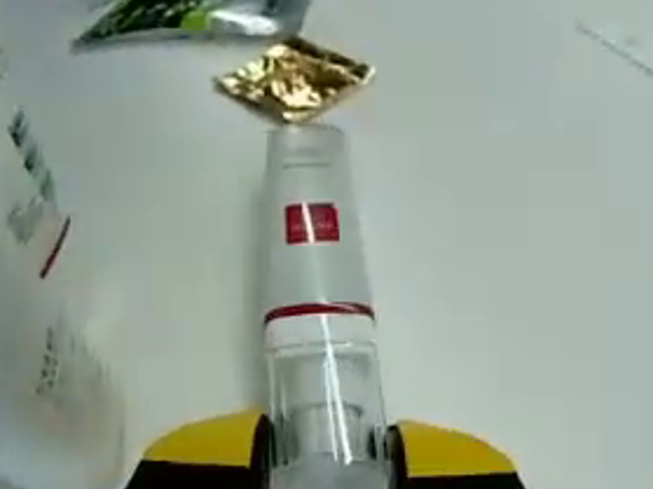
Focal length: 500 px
The small bottle at (319,312) measures 2.7 centimetres across.
In this image, the depth of the small bottle at (319,312) is roughly 12.0 centimetres.
